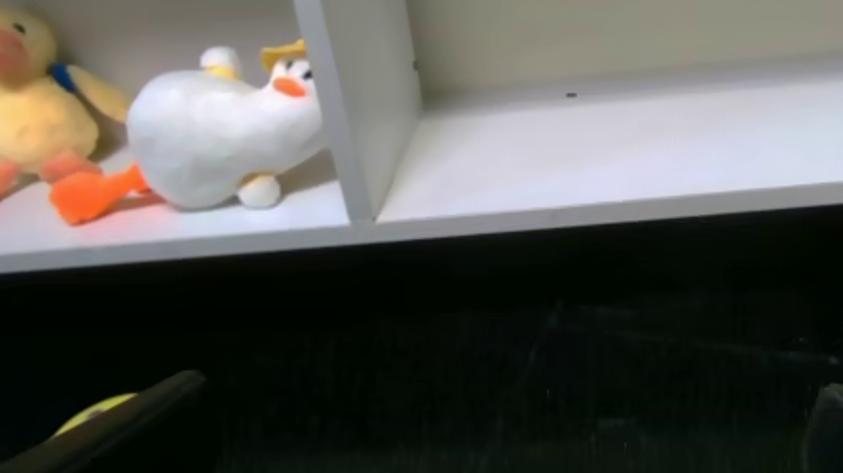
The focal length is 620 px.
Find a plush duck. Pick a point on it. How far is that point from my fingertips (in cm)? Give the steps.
Where the fingertips would meet: pixel (514, 389), depth ≈ 9.9 cm
Plush duck: pixel (223, 133), depth ≈ 31.9 cm
Ahead = object depth - fingertip depth = 31.9 - 9.9 = 22.0 cm
Right of the fingertips ≈ -14.9 cm
Down from the fingertips ≈ -6.3 cm
Distance = sqrt(ahead^2 + right^2 + down^2) = sqrt(22.0^2 + (-14.9)^2 + (-6.3)^2) = 27.3 cm
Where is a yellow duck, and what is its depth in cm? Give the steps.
Location: (37, 132)
Edges: (5, 197), (52, 32)
Size in the image = sqrt((52 - 5)^2 + (197 - 32)^2) = 172 px
Real size ≈ 11.3 cm
Distance from the camera = focal length * real size / size in the image = 620 * 11.3 / 172 = 40.7 cm
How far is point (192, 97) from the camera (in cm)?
32.0
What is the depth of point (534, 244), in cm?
44.5
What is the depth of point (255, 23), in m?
0.433
